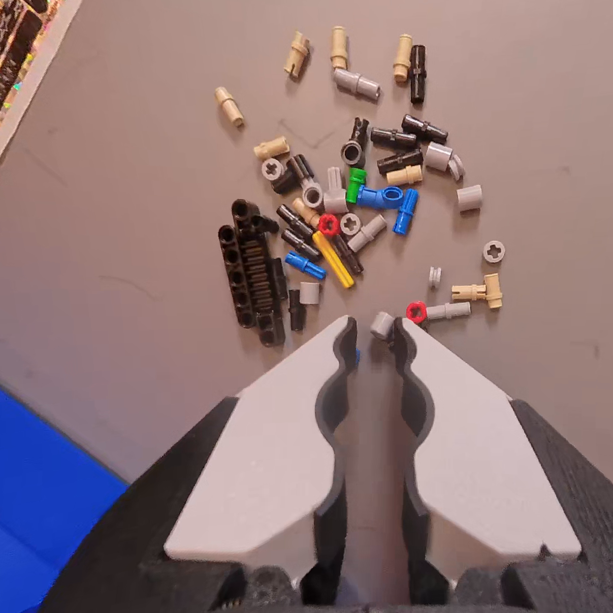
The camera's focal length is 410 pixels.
Prompt: the surface at (139,50) further than 40 centimetres from cam
A: No
B: Yes
Response: A: No

Prompt: What's the distance to the small grey bush at (383,325) from the camera position?
A: 25.8 centimetres
B: 74.4 centimetres
C: 15.2 centimetres
D: 43.8 centimetres
Response: C: 15.2 centimetres

Prompt: Work out which of the surface at (225,368) and the surface at (266,389) is closer to the camera.
A: the surface at (225,368)
B: the surface at (266,389)
Response: B: the surface at (266,389)

Prompt: Distance between the surface at (77,233) and the small grey bush at (383,325) please
A: 13.5 centimetres
B: 51.2 centimetres
C: 21.0 centimetres
D: 32.8 centimetres
Response: A: 13.5 centimetres

Prompt: From where the camera sits, does the surface at (192,341) lie nearer than the surface at (449,225)?
A: No
B: Yes
Response: A: No

Prompt: Order the surface at (77,233) and the surface at (600,384) by distance to the camera: which is closest?
A: the surface at (77,233)
B: the surface at (600,384)
Response: B: the surface at (600,384)

